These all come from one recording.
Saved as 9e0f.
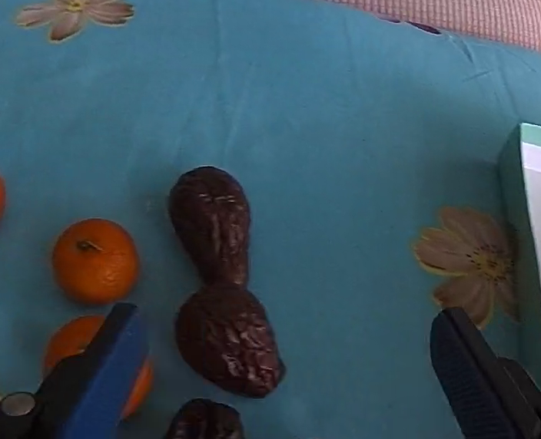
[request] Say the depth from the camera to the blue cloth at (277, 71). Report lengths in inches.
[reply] ~10.9 in.
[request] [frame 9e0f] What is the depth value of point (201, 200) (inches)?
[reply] ~7.5 in.
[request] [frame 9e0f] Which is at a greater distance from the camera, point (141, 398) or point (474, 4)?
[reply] Point (474, 4).
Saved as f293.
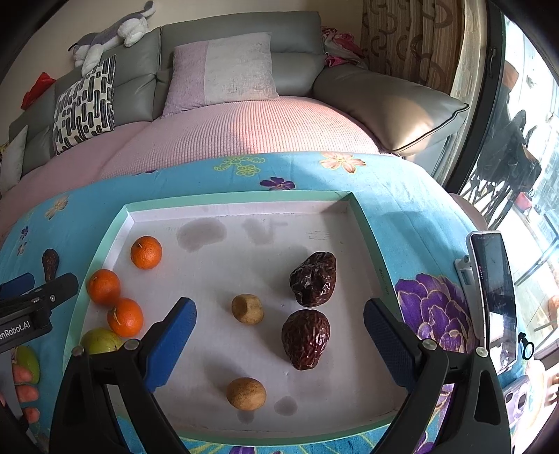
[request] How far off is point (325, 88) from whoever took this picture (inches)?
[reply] ~26.0 in.
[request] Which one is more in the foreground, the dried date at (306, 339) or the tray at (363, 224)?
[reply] The dried date.
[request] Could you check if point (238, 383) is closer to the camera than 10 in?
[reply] Yes.
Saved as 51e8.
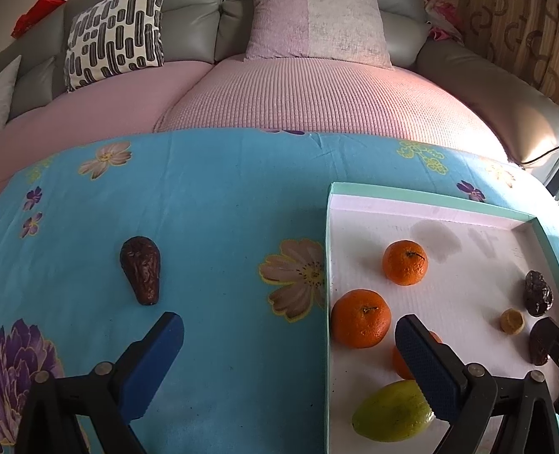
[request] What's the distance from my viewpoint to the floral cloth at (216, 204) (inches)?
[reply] ~9.4 in.
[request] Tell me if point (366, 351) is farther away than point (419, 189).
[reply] No.
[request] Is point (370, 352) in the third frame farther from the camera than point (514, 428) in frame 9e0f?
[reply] Yes.
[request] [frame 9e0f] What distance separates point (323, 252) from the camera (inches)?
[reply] ~8.4 in.
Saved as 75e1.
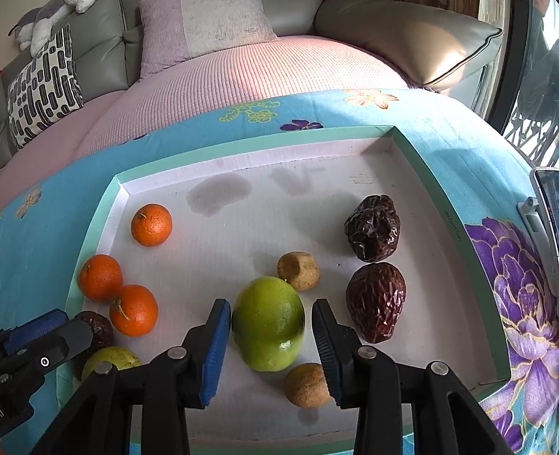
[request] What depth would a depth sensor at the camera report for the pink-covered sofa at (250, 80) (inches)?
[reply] ~15.3 in.
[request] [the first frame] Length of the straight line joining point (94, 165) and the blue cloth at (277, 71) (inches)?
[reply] ~4.9 in.
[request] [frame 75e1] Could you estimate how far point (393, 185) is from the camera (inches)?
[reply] ~8.0 in.
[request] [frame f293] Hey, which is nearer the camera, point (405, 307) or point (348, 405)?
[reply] Point (348, 405).
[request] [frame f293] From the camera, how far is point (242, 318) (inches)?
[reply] ~6.0 in.
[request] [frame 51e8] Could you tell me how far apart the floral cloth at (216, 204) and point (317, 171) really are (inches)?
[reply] ~4.5 in.
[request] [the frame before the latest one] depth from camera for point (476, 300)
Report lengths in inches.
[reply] ~6.7 in.
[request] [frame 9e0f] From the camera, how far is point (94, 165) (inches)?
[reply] ~8.8 in.
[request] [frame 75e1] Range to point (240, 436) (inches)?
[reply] ~4.2 in.
